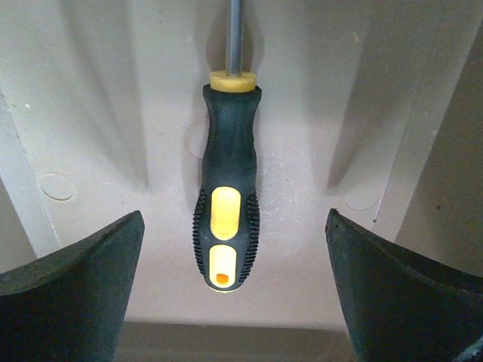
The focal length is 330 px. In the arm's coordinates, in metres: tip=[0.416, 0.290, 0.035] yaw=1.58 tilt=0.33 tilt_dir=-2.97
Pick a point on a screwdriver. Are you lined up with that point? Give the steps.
Screwdriver: at (228, 189)
Going straight down, the gripper lands at: (234, 217)
Error right in the image ≈ -0.002 m
Error up in the image ≈ 0.023 m
Image right, in the arm's axes = (cos(yaw), sin(yaw)) = (cos(1.58), sin(1.58)) = (-0.009, 1.000)
Image up, in the arm's axes = (-sin(yaw), cos(yaw)) = (-1.000, -0.009)
Move = error right * image right + error up * image up = -0.002 * (-0.009, 1.000) + 0.023 * (-1.000, -0.009) = (-0.023, -0.002) m
New position = tip + move = (0.416, 0.290) + (-0.023, -0.002) = (0.393, 0.288) m
Distance to move = sqrt((-0.023)^2 + (-0.002)^2) = 0.023 m
Lined up (within 0.02 m)? 0.023 >= 0.02, so no
